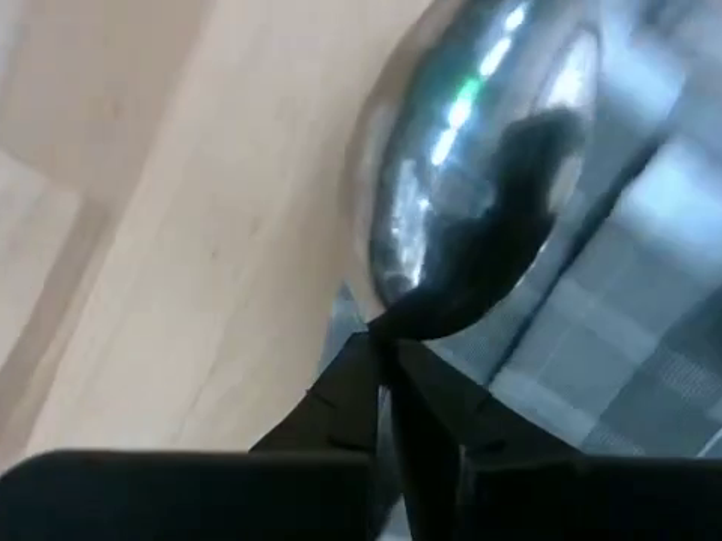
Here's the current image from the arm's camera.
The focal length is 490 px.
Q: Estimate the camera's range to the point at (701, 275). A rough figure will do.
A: I'd say 15 centimetres.
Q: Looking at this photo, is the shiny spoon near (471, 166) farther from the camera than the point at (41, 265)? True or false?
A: False
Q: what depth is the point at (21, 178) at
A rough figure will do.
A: The point at (21, 178) sits about 14 centimetres away.
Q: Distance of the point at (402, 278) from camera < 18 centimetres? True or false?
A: True
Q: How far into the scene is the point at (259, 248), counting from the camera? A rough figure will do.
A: 15 centimetres, roughly.
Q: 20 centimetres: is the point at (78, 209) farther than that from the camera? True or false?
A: False
